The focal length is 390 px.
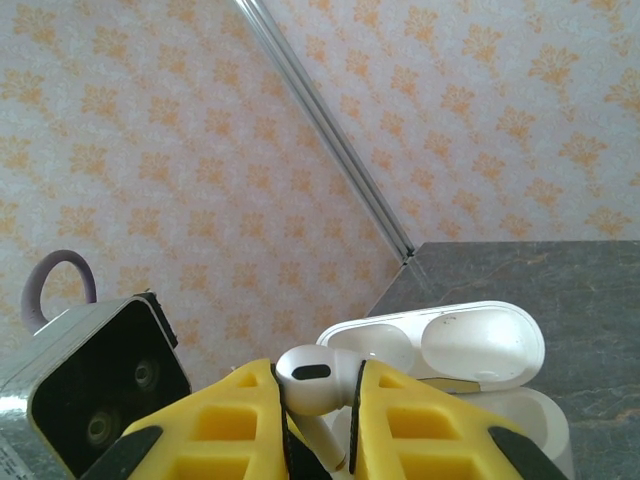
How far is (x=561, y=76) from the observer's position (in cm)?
48.7

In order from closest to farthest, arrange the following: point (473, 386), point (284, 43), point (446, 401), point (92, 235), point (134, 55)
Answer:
1. point (446, 401)
2. point (473, 386)
3. point (92, 235)
4. point (134, 55)
5. point (284, 43)

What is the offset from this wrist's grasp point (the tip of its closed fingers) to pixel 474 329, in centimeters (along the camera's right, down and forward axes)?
(3.8, -1.1, 0.7)

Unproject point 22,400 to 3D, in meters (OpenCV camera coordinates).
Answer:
(-0.060, 0.033, 0.078)

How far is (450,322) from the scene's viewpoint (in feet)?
0.337

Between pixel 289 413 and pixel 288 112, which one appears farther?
pixel 288 112

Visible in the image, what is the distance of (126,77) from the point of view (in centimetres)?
62.1

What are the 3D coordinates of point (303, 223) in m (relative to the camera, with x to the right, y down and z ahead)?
(-0.042, -0.027, 0.802)

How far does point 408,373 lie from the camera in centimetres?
10.6

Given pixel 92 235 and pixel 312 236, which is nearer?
pixel 92 235

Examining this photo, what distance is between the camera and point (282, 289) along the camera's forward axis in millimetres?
771

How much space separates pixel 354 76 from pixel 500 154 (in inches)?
11.41

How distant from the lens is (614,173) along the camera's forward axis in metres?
0.522

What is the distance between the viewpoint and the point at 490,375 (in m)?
0.098

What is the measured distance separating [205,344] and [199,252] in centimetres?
16.2

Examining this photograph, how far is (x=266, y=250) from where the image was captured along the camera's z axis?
2.471 feet

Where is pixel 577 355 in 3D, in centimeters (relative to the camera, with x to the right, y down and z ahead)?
(31.1, 14.6, 47.5)

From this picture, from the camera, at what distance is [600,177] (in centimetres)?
53.7

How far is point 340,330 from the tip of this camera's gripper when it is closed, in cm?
2.1

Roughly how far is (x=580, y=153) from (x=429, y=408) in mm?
592

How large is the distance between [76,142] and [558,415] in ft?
2.214

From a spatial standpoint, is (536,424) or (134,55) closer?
(536,424)

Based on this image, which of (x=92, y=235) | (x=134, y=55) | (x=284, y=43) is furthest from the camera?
(x=284, y=43)

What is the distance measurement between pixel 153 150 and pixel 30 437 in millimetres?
633

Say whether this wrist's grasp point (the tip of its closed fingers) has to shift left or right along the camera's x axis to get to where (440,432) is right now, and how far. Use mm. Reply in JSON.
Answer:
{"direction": "right", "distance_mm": 20}

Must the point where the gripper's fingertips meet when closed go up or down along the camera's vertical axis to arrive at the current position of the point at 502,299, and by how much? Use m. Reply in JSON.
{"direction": "down", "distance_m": 0.064}

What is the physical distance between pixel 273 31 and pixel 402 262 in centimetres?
57.4
